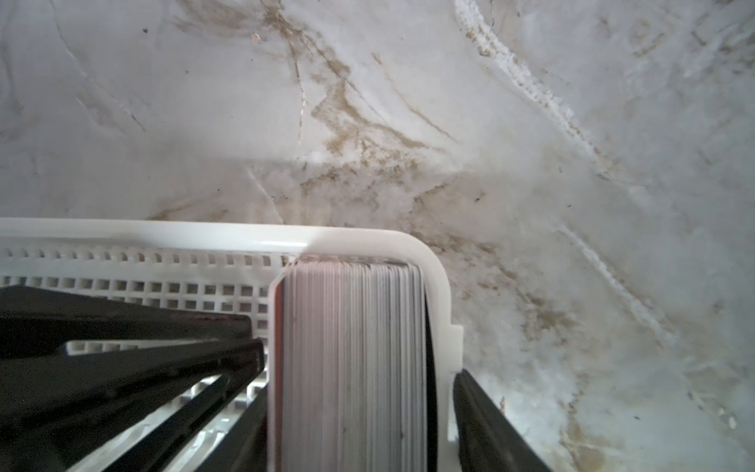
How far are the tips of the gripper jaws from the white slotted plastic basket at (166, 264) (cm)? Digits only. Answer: 11.9
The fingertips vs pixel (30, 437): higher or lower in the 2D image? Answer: higher
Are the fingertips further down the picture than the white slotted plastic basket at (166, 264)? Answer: yes
